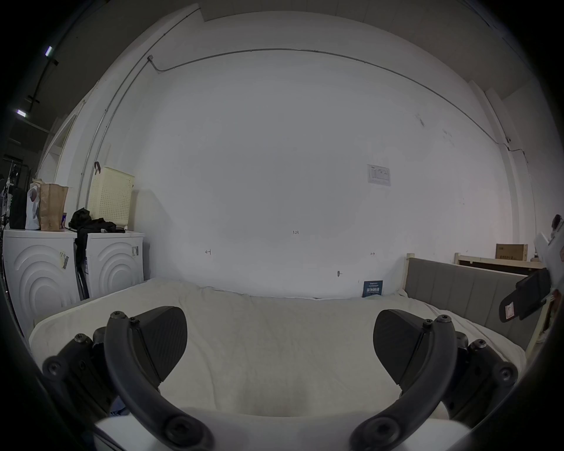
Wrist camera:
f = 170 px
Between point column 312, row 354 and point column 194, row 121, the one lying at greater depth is point column 194, row 121.
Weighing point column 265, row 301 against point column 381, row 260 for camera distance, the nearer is point column 265, row 301.
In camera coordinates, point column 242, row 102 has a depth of 1.222 m.
